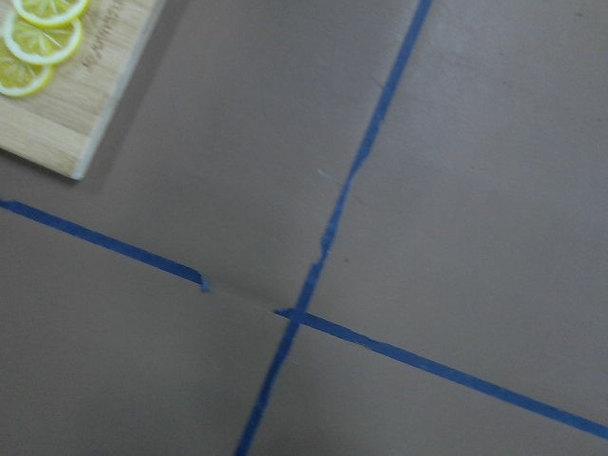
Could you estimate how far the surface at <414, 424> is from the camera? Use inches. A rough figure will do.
The camera is 14 in from the surface at <414, 424>.

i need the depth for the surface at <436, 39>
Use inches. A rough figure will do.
Roughly 15 in.

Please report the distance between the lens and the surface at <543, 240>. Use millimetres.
That's 367 mm.

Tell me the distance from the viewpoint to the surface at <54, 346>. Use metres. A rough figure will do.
Roughly 0.36 m from the viewpoint.

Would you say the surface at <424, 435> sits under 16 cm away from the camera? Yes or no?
no

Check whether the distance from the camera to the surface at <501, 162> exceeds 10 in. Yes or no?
yes

